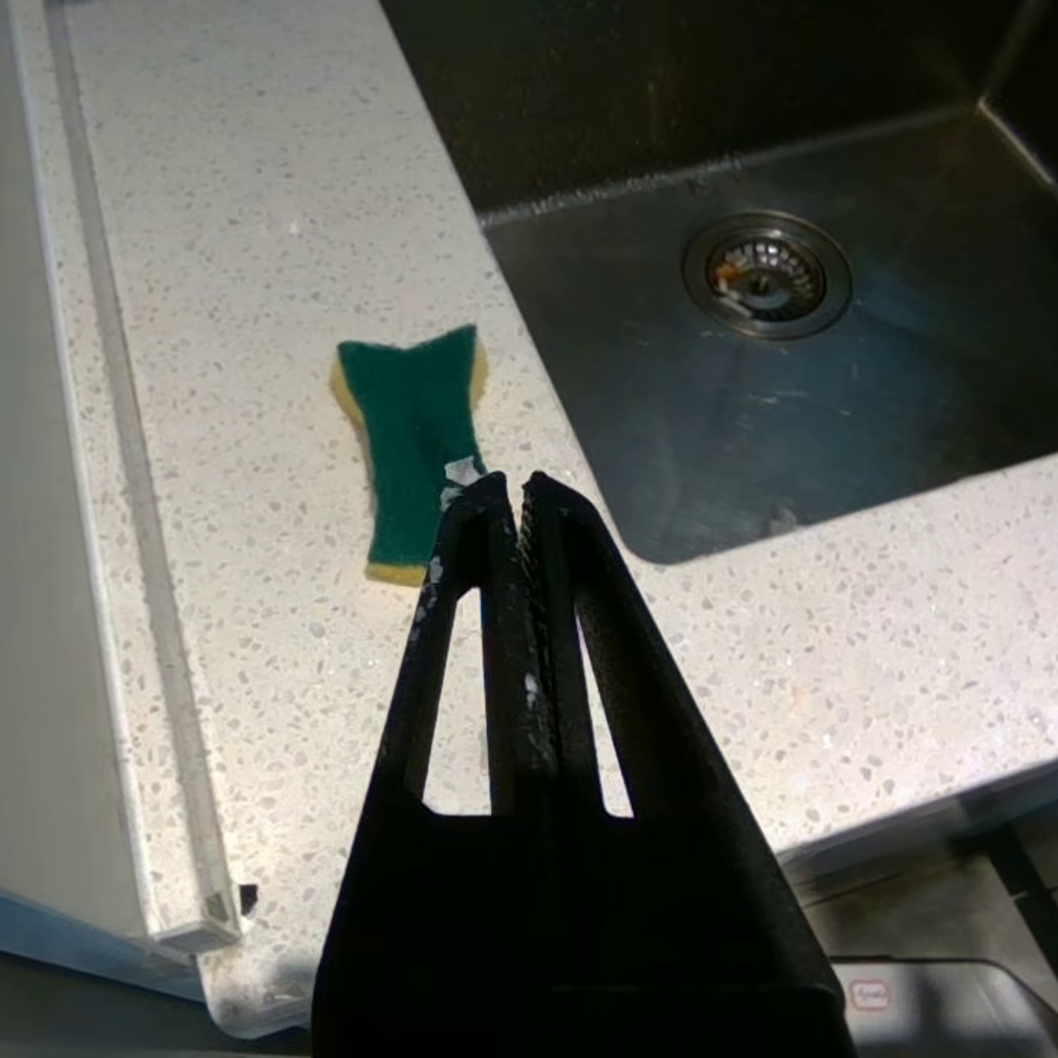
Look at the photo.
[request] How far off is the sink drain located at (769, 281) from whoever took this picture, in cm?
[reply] Around 69.4 centimeters.
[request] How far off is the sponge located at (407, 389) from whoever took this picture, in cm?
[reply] Around 36.0 centimeters.
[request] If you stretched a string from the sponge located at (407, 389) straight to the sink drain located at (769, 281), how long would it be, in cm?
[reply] Around 43.7 centimeters.
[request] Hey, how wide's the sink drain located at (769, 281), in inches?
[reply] Around 4.5 inches.
